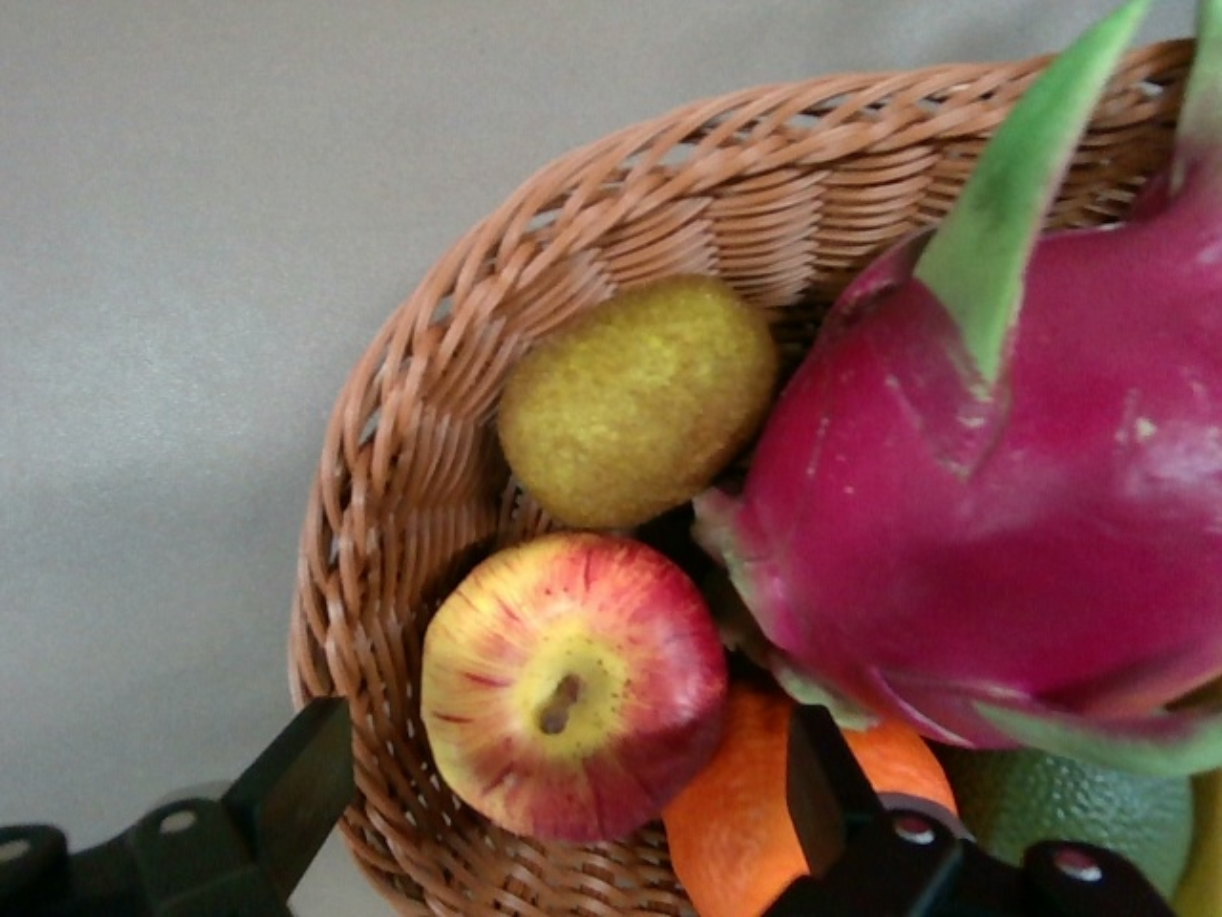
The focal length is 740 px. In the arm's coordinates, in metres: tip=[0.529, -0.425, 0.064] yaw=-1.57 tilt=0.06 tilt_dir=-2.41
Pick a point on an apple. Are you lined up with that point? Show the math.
Apple: at (568, 684)
Spot straight below the gripper: (570, 746)
Error right in the image ~ 0.000 m
Error up in the image ~ 0.017 m
Image right, in the arm's axes = (cos(yaw), sin(yaw)) = (cos(-1.57), sin(-1.57)) = (0.001, -1.000)
Image up, in the arm's axes = (-sin(yaw), cos(yaw)) = (1.000, 0.001)
Move = error right * image right + error up * image up = 0.000 * (0.001, -1.000) + 0.017 * (1.000, 0.001) = (0.017, 0.000) m
New position = tip + move = (0.529, -0.425) + (0.017, 0.000) = (0.546, -0.425) m
Distance to move = sqrt(0.017**2 + 0.000**2) = 0.017 m
Lined up (within 0.02 m)? 0.017 < 0.02, so yes
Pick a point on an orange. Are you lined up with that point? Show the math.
Orange: at (737, 841)
Spot straight below the gripper: (570, 746)
Error right in the image ~ 0.037 m
Error up in the image ~ -0.022 m
Image right, in the arm's axes = (cos(yaw), sin(yaw)) = (cos(-1.57), sin(-1.57)) = (0.001, -1.000)
Image up, in the arm's axes = (-sin(yaw), cos(yaw)) = (1.000, 0.001)
Move = error right * image right + error up * image up = 0.037 * (0.001, -1.000) + (-0.022) * (1.000, 0.001) = (-0.022, -0.037) m
New position = tip + move = (0.529, -0.425) + (-0.022, -0.037) = (0.507, -0.462) m
Distance to move = sqrt((-0.022)**2 + (-0.037)**2) = 0.043 m
Lined up (within 0.02 m)? 0.043 >= 0.02, so no
